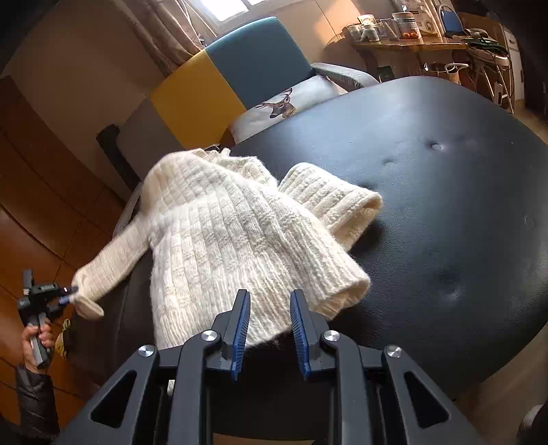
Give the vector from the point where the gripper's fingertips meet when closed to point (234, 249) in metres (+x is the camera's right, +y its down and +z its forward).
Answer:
(-0.031, -0.028, 0.050)

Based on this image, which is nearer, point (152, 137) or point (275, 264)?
point (275, 264)

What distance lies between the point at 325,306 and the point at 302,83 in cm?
90.9

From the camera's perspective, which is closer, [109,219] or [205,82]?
[205,82]

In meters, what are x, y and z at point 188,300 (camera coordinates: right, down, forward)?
(-0.073, 0.056, 0.175)

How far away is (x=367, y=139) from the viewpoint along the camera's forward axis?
0.261 metres

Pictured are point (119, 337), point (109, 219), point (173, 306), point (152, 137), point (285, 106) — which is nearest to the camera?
point (173, 306)

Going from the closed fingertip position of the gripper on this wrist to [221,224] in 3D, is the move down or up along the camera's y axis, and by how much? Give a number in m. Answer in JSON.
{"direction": "up", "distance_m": 0.050}

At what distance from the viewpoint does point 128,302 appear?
1.155 feet

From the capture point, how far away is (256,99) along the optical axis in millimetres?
825

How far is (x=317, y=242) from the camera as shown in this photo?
136 mm

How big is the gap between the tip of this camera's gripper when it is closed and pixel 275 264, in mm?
27

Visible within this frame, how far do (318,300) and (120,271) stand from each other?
458 millimetres

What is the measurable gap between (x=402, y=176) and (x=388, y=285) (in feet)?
0.427

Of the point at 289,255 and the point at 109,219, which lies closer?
the point at 289,255

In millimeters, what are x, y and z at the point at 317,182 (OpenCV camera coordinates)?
(44, -52, 187)

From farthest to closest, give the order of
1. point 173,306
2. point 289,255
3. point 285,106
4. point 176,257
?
point 285,106 > point 176,257 > point 173,306 > point 289,255

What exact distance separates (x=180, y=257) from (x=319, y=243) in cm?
14.8

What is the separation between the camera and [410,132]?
224 mm

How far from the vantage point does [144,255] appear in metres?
0.409

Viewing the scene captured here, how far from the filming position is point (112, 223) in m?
1.318

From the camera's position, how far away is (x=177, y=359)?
65 millimetres

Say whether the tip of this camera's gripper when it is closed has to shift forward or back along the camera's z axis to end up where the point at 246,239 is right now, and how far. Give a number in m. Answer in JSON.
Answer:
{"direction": "forward", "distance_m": 0.046}

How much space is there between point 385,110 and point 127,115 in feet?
4.765

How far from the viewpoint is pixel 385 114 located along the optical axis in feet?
0.897

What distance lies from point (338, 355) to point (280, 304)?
72 mm

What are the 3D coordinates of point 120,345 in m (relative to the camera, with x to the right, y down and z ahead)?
(-0.290, 0.207, 0.293)
